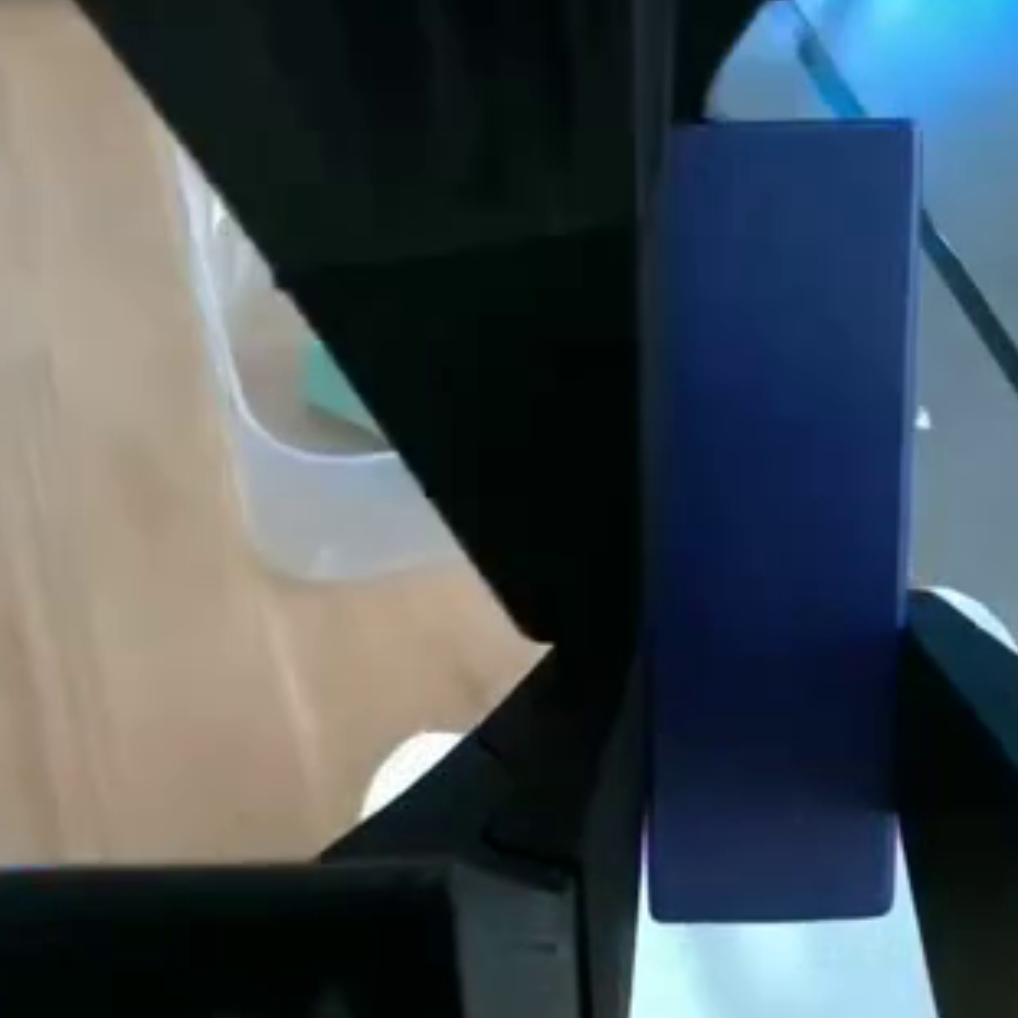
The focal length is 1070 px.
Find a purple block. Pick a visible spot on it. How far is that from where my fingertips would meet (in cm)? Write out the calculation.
Where the fingertips would meet: pixel (759, 643), depth ≈ 10.9 cm
Purple block: pixel (783, 276), depth ≈ 8.7 cm
Forward = object depth - fingertip depth = 8.7 - 10.9 = -2.2 cm
Right of the fingertips ≈ 0.0 cm
Down from the fingertips ≈ -3.4 cm
Straight-line distance = √(forward² + right² + down²) = √((-2.2)² + 0.0² + (-3.4)²) = 4.0 cm
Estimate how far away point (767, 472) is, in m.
0.09
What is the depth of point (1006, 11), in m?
2.98
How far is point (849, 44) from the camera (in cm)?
256.8
